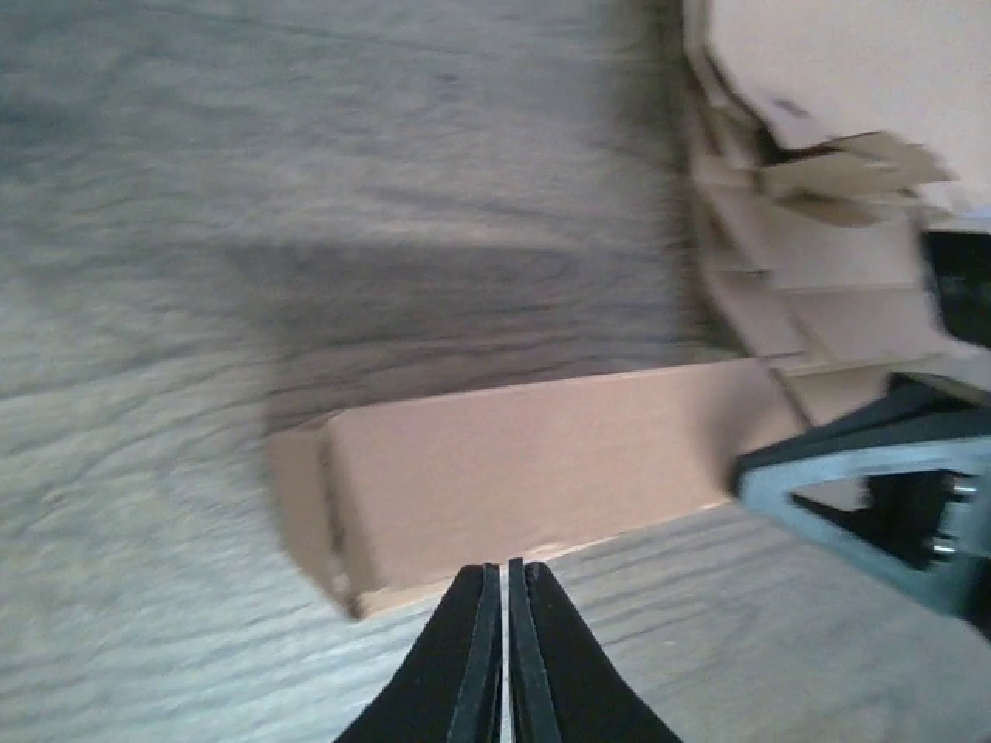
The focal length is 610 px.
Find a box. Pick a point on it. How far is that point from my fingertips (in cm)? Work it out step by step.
Where the fingertips would meet: at (505, 597), depth ~ 9.5 cm
Box: at (397, 494), depth ~ 15.2 cm
Ahead = object depth - fingertip depth = 15.2 - 9.5 = 5.7 cm
Right of the fingertips ~ -2.7 cm
Down from the fingertips ~ -0.5 cm
Distance = sqrt(ahead**2 + right**2 + down**2) = sqrt(5.7**2 + (-2.7)**2 + (-0.5)**2) = 6.3 cm
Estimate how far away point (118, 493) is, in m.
0.215
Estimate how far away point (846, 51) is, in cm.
40.8
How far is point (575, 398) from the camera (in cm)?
19.3
